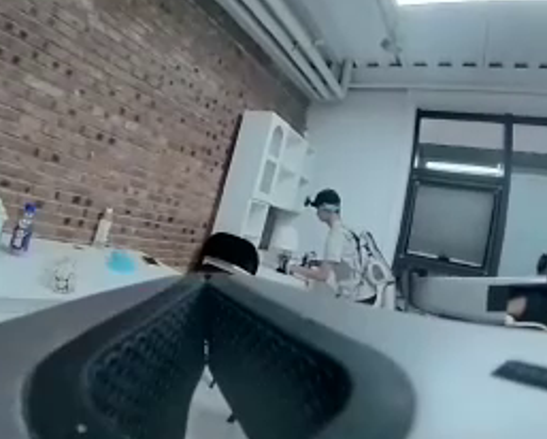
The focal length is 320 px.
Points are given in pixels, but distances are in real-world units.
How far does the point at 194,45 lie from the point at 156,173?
0.883 m

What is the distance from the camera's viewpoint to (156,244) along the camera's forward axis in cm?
199.7

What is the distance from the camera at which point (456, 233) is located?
3104 mm

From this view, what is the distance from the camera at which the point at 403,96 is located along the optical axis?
10.195 ft

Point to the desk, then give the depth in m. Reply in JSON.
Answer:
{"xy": [22, 282], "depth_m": 0.836}

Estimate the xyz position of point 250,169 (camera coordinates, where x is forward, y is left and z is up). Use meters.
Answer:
(2.278, 0.159, 0.347)

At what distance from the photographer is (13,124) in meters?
1.038

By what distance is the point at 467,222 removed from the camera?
10.071 ft

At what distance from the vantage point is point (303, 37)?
2.179 metres

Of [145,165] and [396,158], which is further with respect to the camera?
[396,158]

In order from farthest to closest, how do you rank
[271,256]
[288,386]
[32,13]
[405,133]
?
[405,133]
[271,256]
[32,13]
[288,386]

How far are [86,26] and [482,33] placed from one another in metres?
2.916

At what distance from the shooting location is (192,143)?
205.2 cm

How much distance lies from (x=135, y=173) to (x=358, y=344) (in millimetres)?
1828

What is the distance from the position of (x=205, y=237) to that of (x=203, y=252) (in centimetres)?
14.4

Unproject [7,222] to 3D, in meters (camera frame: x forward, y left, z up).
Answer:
(1.149, 1.149, -0.090)

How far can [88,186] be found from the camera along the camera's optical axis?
1464 mm

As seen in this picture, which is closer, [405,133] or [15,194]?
[15,194]
